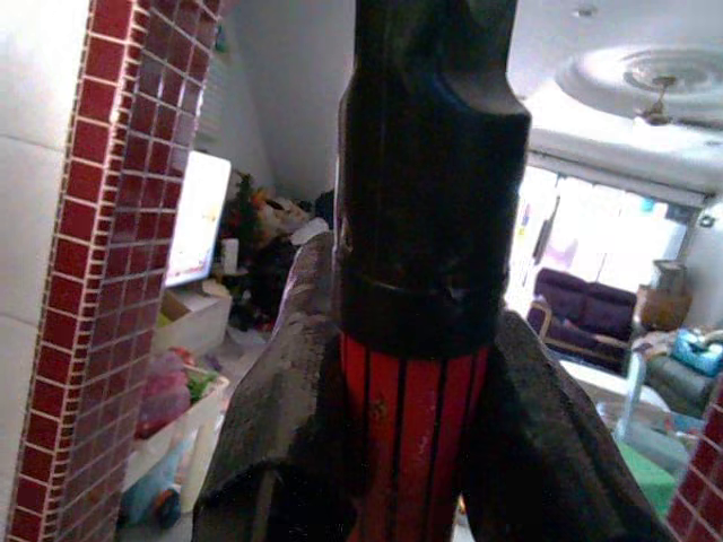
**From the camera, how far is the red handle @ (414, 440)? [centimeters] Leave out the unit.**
6

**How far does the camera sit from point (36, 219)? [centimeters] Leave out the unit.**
56

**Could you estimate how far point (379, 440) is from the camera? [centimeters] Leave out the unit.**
6

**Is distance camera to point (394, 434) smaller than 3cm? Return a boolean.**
false

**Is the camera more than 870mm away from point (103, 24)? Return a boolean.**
false

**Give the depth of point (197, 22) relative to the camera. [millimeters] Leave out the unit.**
601

